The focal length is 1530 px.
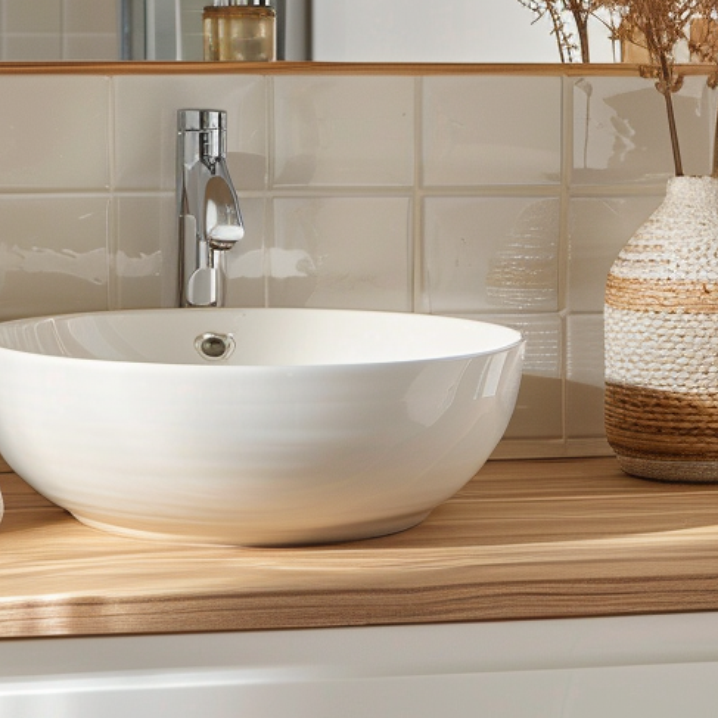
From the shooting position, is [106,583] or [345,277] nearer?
[106,583]

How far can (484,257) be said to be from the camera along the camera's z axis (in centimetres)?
139

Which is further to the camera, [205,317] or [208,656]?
[205,317]

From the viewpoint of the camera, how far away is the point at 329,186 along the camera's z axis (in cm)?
136

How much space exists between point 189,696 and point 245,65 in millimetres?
611

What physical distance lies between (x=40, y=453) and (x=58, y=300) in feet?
1.14

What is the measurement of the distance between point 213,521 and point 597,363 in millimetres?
538

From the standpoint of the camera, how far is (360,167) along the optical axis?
1.36 meters

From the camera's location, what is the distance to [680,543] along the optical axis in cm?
105

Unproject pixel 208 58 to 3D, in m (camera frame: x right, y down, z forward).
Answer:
(-0.13, -0.27, 1.35)

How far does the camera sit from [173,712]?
941 mm

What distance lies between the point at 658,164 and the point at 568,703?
601 millimetres

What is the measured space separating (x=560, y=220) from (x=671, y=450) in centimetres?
26

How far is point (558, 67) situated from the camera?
1.39 meters

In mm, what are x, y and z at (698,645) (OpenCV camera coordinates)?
(219, 185, 1007)

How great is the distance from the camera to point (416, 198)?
137 cm

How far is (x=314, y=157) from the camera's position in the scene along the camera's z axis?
1354 millimetres

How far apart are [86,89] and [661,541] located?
620 millimetres

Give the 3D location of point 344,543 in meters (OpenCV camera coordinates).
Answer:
(-0.01, 0.12, 1.04)

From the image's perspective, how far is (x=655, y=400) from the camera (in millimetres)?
1241

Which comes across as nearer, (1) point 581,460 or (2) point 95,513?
(2) point 95,513
